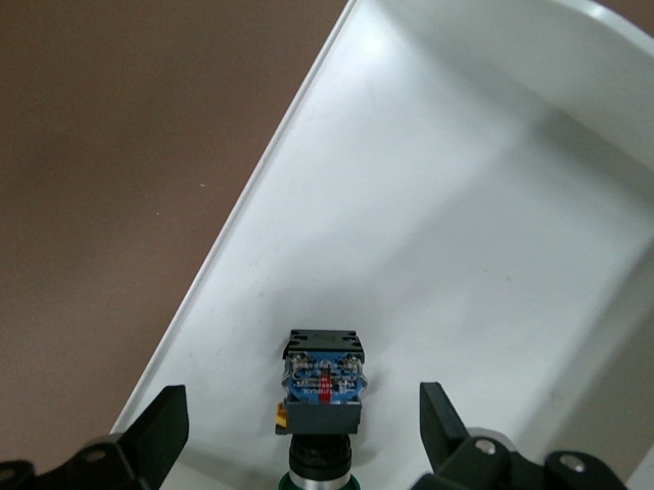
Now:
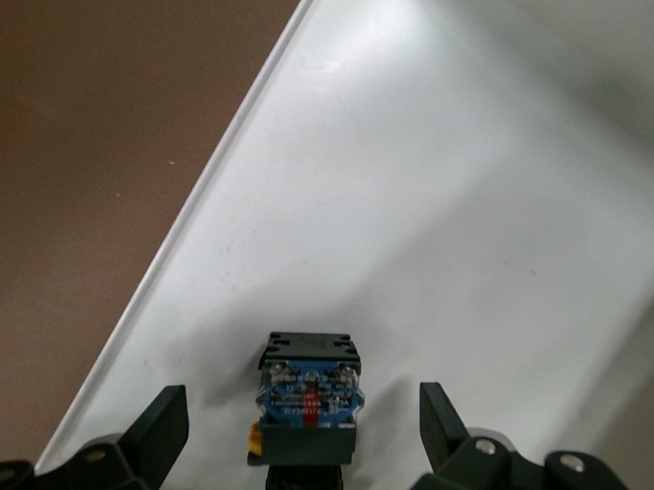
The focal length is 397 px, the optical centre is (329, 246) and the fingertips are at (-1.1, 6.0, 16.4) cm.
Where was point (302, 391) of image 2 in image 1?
[318, 376]
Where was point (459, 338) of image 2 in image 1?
[446, 332]
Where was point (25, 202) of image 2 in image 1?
[79, 221]
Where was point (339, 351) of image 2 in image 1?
[347, 344]
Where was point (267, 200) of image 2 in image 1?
[286, 223]
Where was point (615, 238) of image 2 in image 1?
[577, 249]
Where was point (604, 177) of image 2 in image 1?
[565, 197]
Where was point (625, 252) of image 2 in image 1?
[586, 261]
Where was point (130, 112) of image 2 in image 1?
[166, 143]
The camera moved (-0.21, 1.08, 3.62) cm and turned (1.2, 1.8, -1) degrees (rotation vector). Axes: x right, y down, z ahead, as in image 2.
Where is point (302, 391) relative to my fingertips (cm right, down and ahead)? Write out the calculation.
In image 1: (318, 376)
Lens distortion: small
With the camera's turn undone = (318, 376) rotated by (-1.2, -1.8, 1) degrees = (303, 385)
Disparity in y = 385 - 391 = -6 px, too small to triangulate
Depth ~ 13.6 cm
Right of the camera = (x - centre x) * depth / focal length = (302 - 329) * 13.6 / 397 = -0.9 cm
Down from the camera = (y - centre y) * depth / focal length = (391 - 246) * 13.6 / 397 = 5.0 cm
Offset = (right, down, depth) - fingertips = (-0.9, 5.0, 13.6) - (-1.1, 6.0, 16.4) = (0.2, -1.0, -2.8) cm
Between the fingers? maybe
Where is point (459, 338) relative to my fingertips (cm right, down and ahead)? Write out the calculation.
In image 1: (446, 332)
Lens distortion: small
With the camera's turn undone = (446, 332) rotated by (-1.2, -1.8, 1) degrees = (432, 342)
Disparity in x = 432 - 459 = -27 px
Pixels from centre = 432 - 329 = 103 px
Depth = (focal length * move right - pixels from centre * move ahead) / disparity = (397 * (-0.21) - 103 * 3.62) / (-27) = (-83.37 - 372.86) / (-27) = -456.23 / (-27) = 16.9 cm
Right of the camera = (x - centre x) * depth / focal length = (459 - 329) * 16.9 / 397 = 5.5 cm
Down from the camera = (y - centre y) * depth / focal length = (338 - 246) * 16.9 / 397 = 3.9 cm
Offset = (right, down, depth) - fingertips = (5.5, 3.9, 16.9) - (-1.1, 6.0, 16.4) = (6.6, -2.1, 0.5) cm
Between the fingers? no
